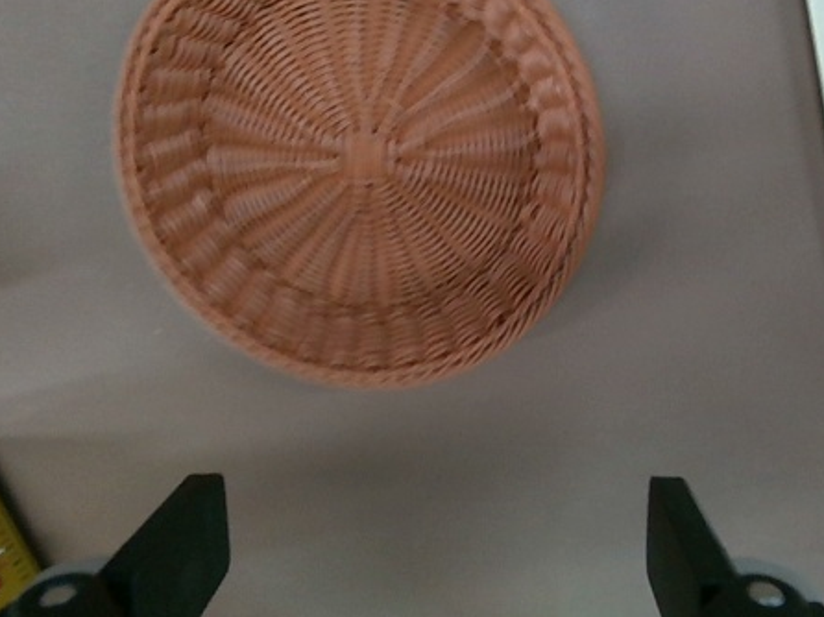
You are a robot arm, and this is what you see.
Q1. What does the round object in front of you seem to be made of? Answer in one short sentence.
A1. It seems to be made of woven wicker or a wicker-like material.

Q2. pointing at the round reddish-brown wicker basket at pixel (359, 141): required horizontal and vertical move
A2. 3.0 in left, 3.0 in up

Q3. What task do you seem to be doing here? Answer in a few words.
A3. Possibly reaching for a basket.

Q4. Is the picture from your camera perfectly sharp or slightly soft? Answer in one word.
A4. Soft

